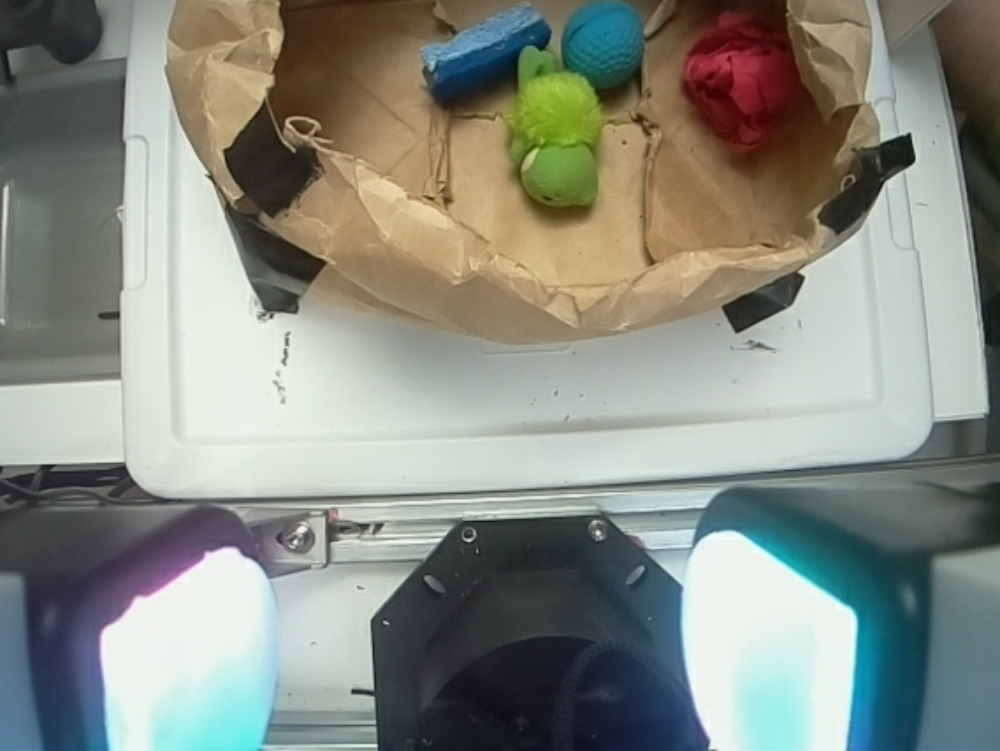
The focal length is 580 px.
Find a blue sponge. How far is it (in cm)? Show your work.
Location: (485, 50)
Opposite edges: (474, 25), (499, 80)
Size in the image = √((499 − 474)² + (80 − 25)²) = 60 px
Physical size ≈ 2.8 cm
Distance = focal length × physical size / size in the image = 580 × 2.8 / 60 = 27.1 cm
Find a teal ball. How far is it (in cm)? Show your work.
Location: (603, 46)
Opposite edges: (561, 44), (644, 44)
Size in the image = 644 − 561 = 83 px
Physical size ≈ 3.9 cm
Distance = focal length × physical size / size in the image = 580 × 3.9 / 83 = 27.3 cm
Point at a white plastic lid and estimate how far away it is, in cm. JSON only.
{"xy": [536, 417], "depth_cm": 28.5}
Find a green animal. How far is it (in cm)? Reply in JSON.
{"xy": [559, 131], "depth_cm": 26.4}
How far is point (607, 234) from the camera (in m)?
0.292
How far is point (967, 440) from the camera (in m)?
0.279
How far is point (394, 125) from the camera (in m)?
0.296
